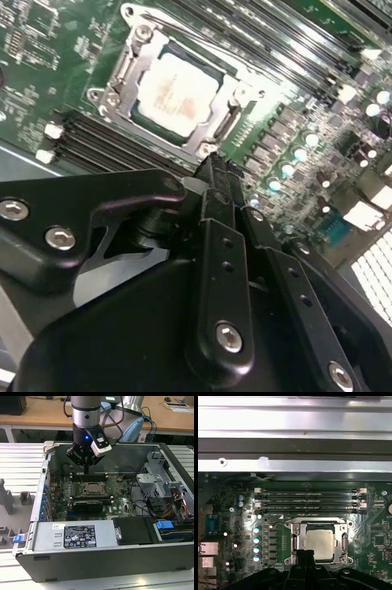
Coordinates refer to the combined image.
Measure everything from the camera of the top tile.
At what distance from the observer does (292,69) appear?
0.203 meters

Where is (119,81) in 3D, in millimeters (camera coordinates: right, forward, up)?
(-48, 205, 72)

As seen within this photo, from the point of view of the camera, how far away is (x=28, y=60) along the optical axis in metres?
0.206

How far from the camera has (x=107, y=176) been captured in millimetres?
97

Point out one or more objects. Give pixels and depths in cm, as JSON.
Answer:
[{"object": "cpu", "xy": [174, 93], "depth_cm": 20.6}]

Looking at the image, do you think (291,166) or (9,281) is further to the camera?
(291,166)

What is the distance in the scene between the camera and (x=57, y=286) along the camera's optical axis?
0.068 metres

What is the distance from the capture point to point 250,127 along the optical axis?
22.4 cm

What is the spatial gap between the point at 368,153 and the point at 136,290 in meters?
0.202

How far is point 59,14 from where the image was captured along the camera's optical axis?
19.2 centimetres

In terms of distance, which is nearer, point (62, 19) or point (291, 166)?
point (62, 19)

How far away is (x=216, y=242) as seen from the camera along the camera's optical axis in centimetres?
9.0

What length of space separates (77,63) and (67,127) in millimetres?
41

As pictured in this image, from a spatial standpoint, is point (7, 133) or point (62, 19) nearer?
point (62, 19)

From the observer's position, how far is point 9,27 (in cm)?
19.6

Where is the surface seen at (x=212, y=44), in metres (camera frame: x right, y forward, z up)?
(0.010, 0.197, 0.091)

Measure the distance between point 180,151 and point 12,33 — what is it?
4.96 inches

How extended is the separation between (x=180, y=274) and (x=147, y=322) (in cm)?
1.8
